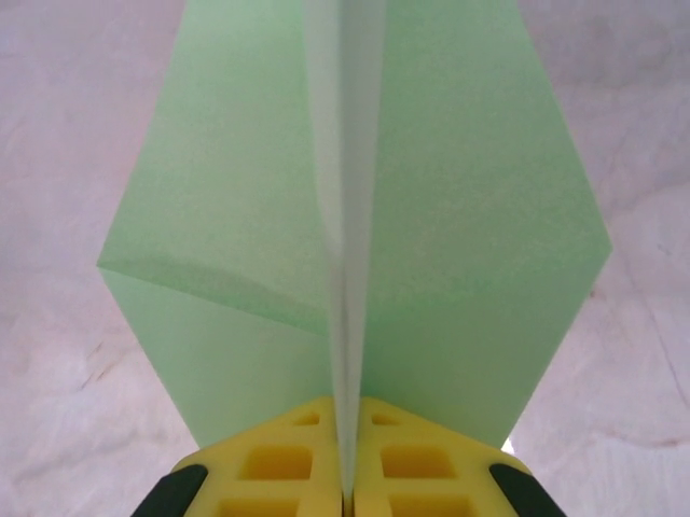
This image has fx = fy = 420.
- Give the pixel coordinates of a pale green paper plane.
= (452,217)
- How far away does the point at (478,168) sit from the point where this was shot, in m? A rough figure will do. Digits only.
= 0.09
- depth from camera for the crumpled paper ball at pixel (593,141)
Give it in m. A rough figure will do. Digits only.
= Not found.
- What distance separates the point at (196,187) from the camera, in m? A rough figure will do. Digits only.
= 0.09
